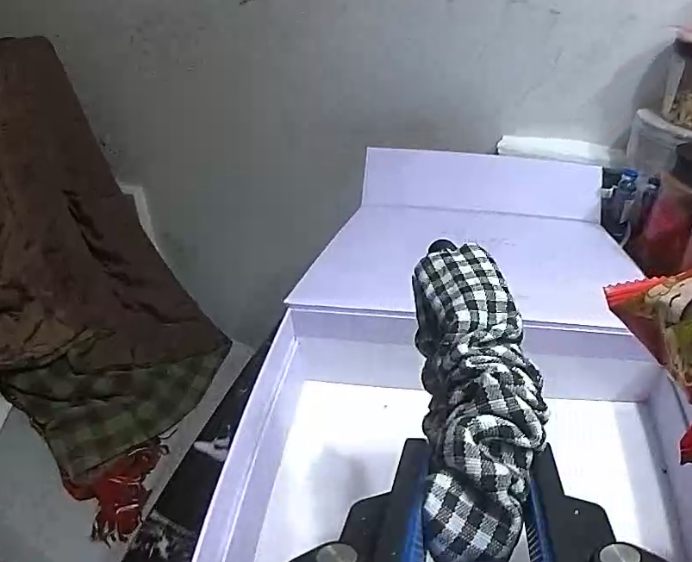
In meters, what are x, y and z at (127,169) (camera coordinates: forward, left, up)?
(0.781, 0.353, 0.177)

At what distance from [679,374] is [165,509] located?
9.92 inches

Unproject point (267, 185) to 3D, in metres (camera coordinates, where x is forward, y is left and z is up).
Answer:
(0.694, 0.107, 0.126)

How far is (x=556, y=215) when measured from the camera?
456 millimetres

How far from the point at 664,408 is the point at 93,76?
82.9cm

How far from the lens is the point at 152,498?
0.565 metres

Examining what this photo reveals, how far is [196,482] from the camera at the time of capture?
269mm

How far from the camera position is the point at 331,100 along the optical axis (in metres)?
0.589

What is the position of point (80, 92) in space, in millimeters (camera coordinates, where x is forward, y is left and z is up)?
(732, 437, 297)

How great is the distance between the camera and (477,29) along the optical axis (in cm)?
47.9

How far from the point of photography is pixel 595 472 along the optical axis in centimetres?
24.4

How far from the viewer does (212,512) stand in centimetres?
19.2

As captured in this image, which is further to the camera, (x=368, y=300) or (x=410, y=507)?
(x=368, y=300)

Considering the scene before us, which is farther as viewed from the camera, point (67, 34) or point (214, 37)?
point (67, 34)

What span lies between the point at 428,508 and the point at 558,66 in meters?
0.489

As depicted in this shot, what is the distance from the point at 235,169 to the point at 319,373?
18.14 inches

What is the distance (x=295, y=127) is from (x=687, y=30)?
1.461 ft

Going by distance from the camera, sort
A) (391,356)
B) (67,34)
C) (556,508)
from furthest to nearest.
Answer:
(67,34) > (391,356) > (556,508)

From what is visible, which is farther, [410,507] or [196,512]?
[196,512]

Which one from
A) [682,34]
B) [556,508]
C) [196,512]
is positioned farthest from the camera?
[682,34]

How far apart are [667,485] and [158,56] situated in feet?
2.396

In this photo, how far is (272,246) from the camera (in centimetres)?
75.0

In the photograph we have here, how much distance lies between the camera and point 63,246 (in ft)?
2.155
